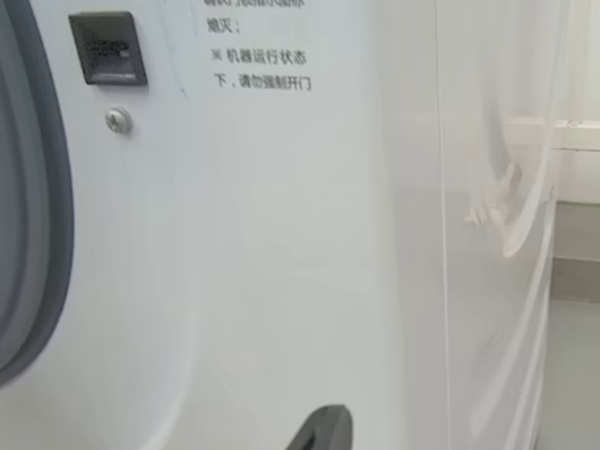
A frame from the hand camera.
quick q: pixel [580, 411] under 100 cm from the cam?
Yes
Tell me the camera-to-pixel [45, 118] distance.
26.7 cm
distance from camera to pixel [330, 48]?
18.6 cm
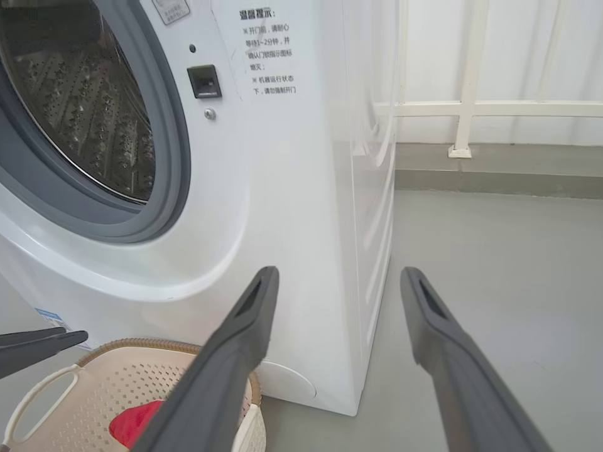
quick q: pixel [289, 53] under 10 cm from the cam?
No
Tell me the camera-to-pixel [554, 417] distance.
39.4 cm
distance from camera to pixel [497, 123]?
108.0 cm
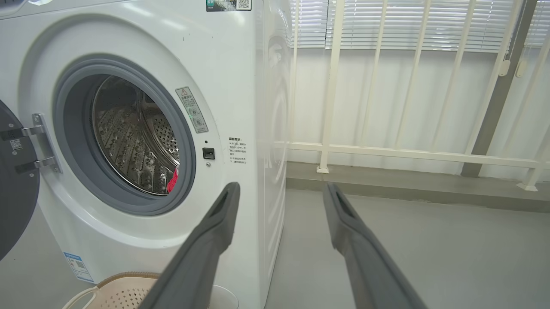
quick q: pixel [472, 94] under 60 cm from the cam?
No
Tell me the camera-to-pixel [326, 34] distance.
114.0 cm
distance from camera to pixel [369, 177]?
127.3 cm
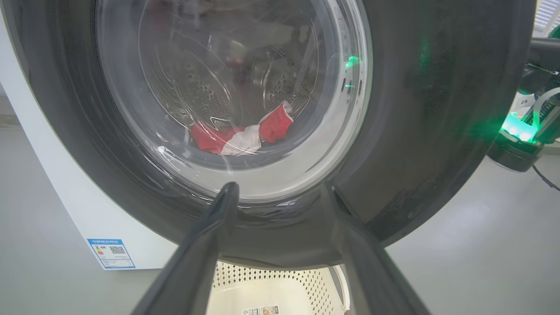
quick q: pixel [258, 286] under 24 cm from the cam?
No
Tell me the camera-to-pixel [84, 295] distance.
45.5 cm
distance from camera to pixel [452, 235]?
73.8 cm
